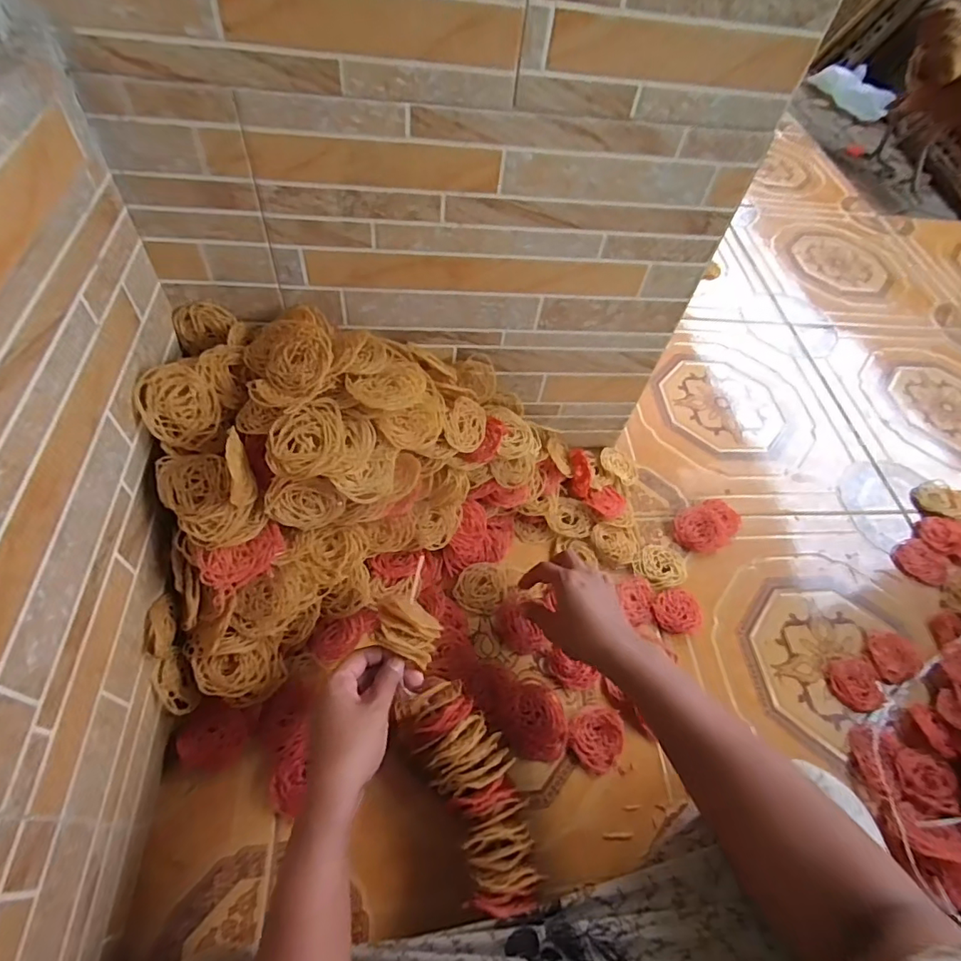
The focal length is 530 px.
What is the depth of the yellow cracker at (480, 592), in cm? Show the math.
Endpoints: (452, 589), (508, 589)
True span ≈ 6.2 cm
Span in the image = 508 − 452 = 56 px
Depth = focal length × true span ÷ span in the image = 530 × 6.2 ÷ 56 = 58.7 cm
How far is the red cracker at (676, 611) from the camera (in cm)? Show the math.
Endpoints: (651, 611), (701, 611)
True span ≈ 5.7 cm
Span in the image = 701 − 651 = 50 px
Depth = focal length × true span ÷ span in the image = 530 × 5.7 ÷ 50 = 60.4 cm
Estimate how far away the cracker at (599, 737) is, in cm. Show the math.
Endpoints: (596, 706), (596, 775)
True span ≈ 6.8 cm
Span in the image = 775 − 706 = 69 px
Depth = focal length × true span ÷ span in the image = 530 × 6.8 ÷ 69 = 52.2 cm
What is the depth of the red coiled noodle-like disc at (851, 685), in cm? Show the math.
Endpoints: (827, 685), (881, 685)
True span ≈ 6.0 cm
Span in the image = 881 − 827 = 54 px
Depth = focal length × true span ÷ span in the image = 530 × 6.0 ÷ 54 = 58.9 cm
